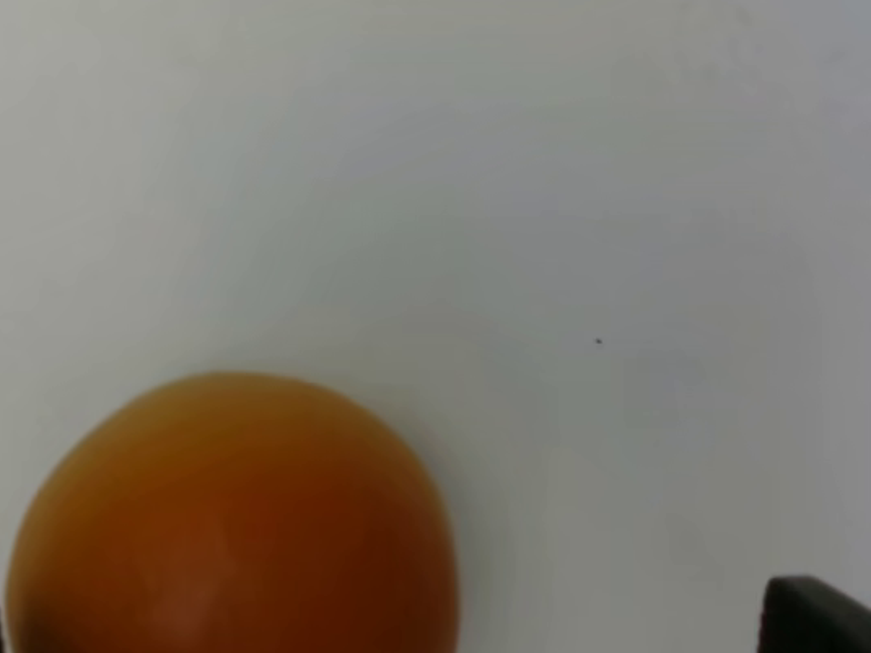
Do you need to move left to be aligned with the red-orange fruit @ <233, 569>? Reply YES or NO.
YES
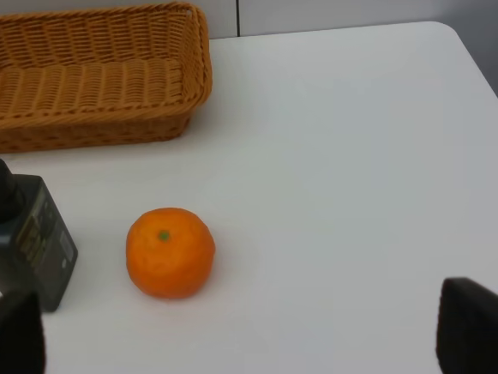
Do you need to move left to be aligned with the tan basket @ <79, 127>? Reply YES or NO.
YES
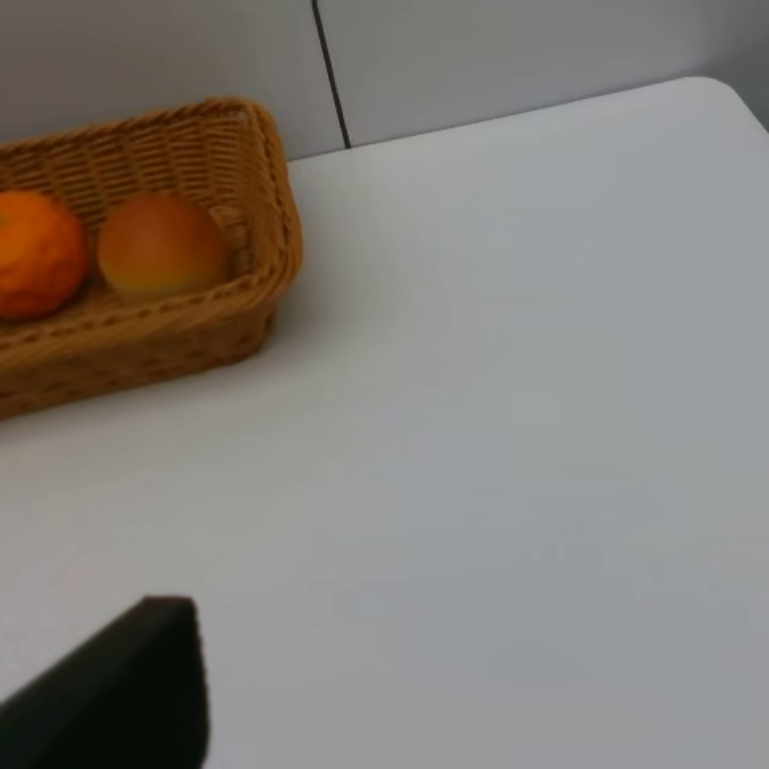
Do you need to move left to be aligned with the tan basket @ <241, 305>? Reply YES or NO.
YES
